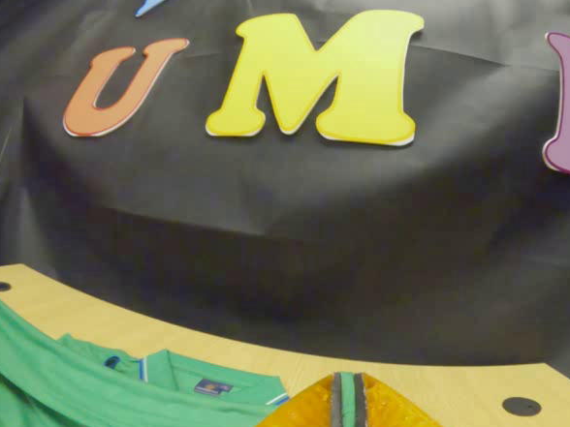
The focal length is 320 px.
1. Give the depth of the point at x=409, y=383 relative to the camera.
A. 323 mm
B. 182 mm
A
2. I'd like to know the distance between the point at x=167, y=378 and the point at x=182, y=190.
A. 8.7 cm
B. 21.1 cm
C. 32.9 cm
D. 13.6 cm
C
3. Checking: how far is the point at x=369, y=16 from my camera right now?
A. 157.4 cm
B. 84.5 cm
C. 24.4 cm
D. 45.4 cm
D
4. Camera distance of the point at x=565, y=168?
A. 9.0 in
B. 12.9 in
B
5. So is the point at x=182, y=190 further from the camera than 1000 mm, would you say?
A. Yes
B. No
B
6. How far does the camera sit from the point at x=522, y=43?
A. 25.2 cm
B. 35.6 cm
B
